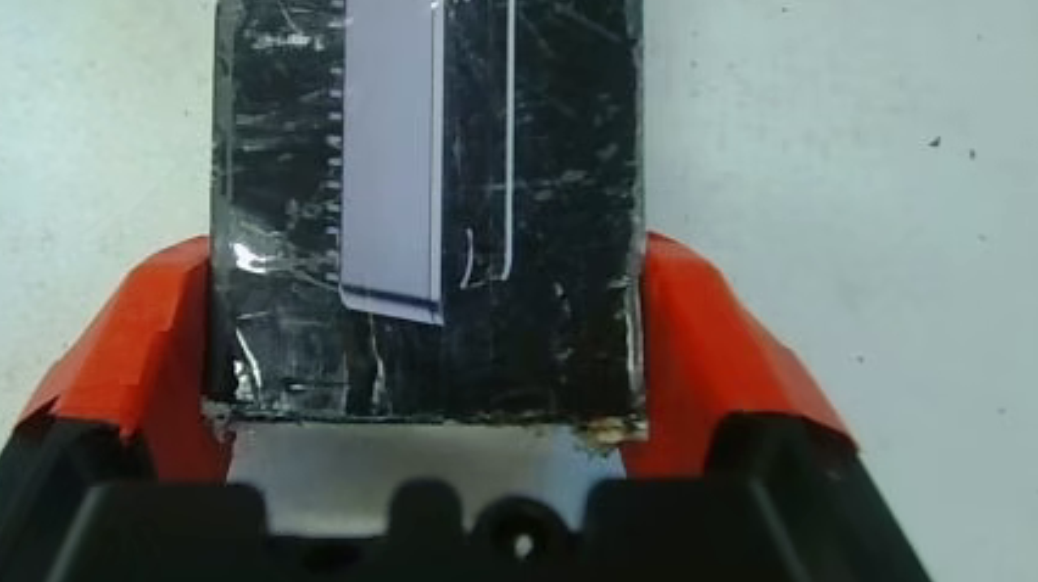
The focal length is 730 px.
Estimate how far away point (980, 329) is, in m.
0.15
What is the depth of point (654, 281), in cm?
10.5
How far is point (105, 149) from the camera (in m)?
0.14
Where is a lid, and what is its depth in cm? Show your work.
Location: (422, 23)
Edge pixels: (217, 65), (639, 71)
Size in the image = √((639 − 217)² + (71 − 65)²) = 422 px
Real size ≈ 6.0 cm
Depth = focal length × real size / size in the image = 730 × 6.0 / 422 = 10.4 cm
